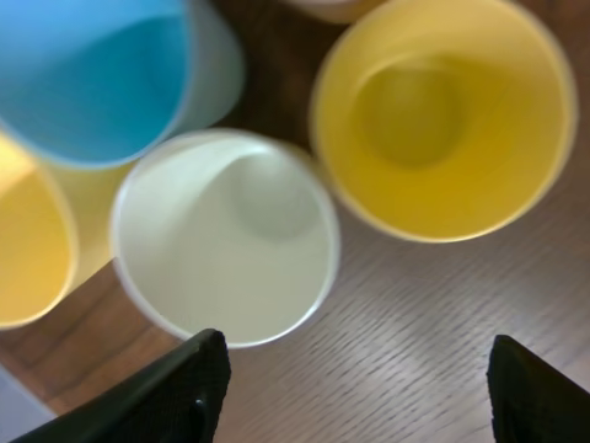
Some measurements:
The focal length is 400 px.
Please say distance from gripper finger tip until the blue cup at (98, 75). No need to be exact. 16 cm
What left-right and up-down translation of the end effector aligns it with the yellow cup at (445, 118), leaving depth alone? No need to be exact. right by 5 cm, then up by 3 cm
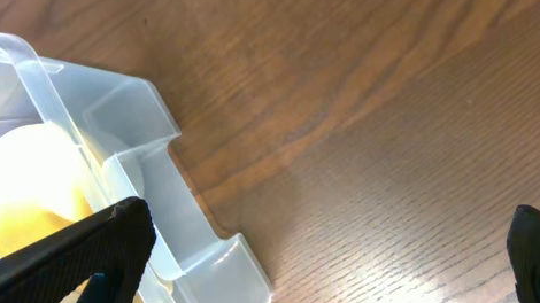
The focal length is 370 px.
Please say distance from gripper finger tip until the container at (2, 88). No need to be exact. 27 cm
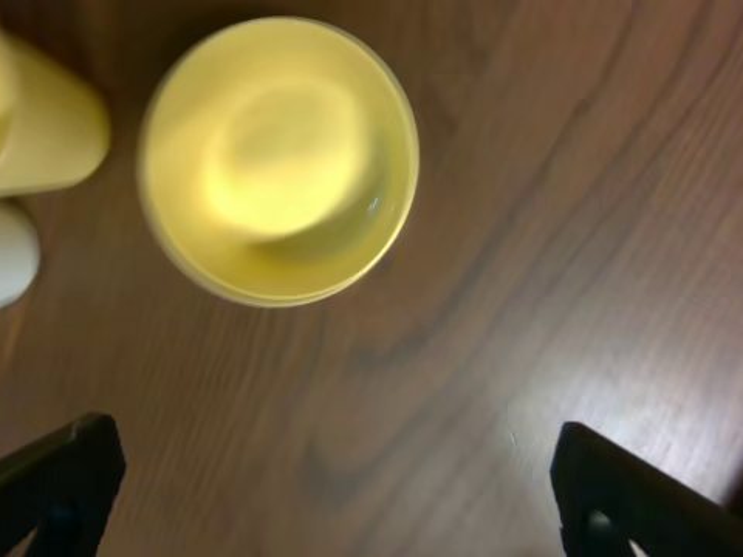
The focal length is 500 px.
Please say distance from gripper finger tip until the yellow cup at (277, 164). No need to be exact. 19 cm
